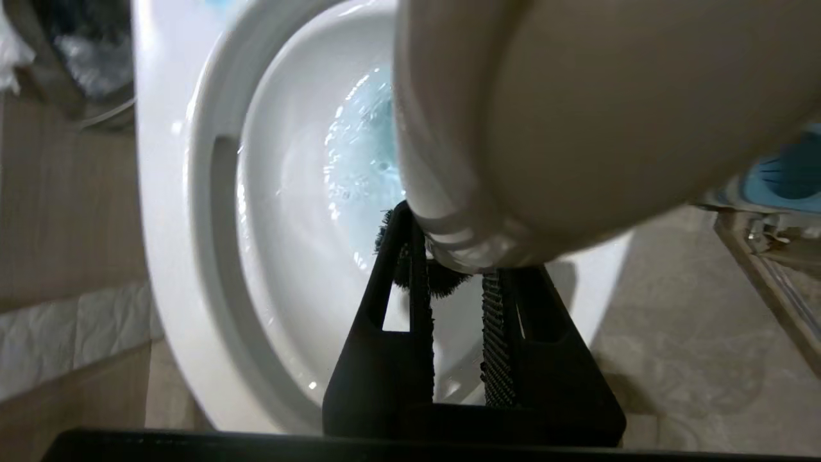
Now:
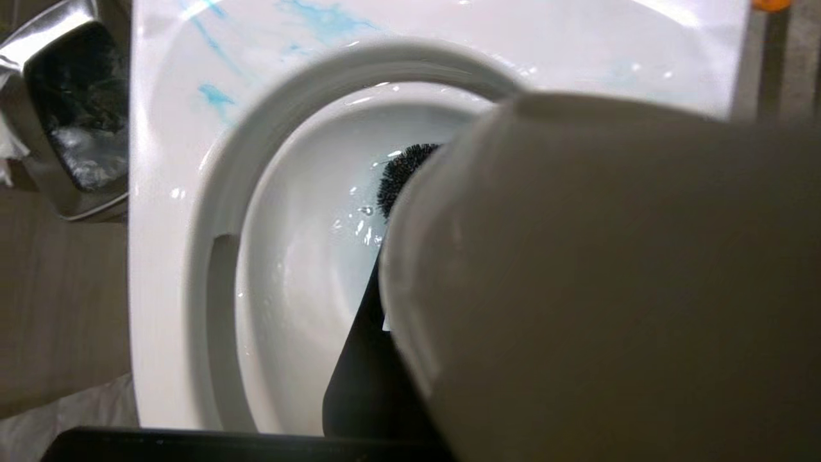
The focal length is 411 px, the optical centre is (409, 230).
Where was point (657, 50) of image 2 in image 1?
out of view
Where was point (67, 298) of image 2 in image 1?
[78, 209]
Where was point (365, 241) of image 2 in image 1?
[358, 155]
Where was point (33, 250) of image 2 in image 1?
[43, 160]
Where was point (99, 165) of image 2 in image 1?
[103, 74]
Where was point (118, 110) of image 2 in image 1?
[117, 25]
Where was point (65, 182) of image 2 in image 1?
[71, 89]
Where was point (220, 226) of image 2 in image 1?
[221, 127]
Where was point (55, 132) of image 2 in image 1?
[58, 39]
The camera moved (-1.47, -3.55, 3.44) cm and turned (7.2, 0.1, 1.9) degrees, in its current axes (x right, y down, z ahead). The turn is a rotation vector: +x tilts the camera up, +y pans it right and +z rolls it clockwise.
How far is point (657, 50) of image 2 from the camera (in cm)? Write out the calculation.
In image 1: out of view, so can't triangulate
Depth ≈ 25.3 cm
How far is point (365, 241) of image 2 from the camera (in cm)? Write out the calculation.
In image 1: (358, 155)
Lens distortion: small
Without the rotation = (358, 155) rotated by (-7.2, -0.1, -1.9) degrees = (356, 209)
Disparity in y = 209 - 241 = -32 px
Pixels from centre = 209 - 230 = -21 px
Depth = (focal length * move down - pixels from centre * move ahead) / disparity = (411 * (-3.55) - (-21) * 3.44) / (-32) = (-1459.05 - (-72.24)) / (-32) = -1386.81 / (-32) = 43.3 cm
